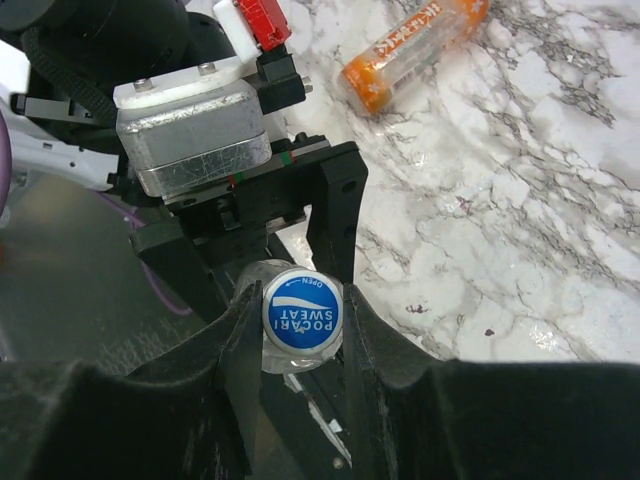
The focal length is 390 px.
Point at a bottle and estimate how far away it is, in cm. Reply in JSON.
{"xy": [401, 55], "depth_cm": 43.9}
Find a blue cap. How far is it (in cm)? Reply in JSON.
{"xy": [303, 300], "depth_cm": 13.3}
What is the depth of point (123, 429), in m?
0.042
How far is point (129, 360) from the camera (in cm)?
58.8
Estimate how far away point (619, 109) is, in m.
0.417
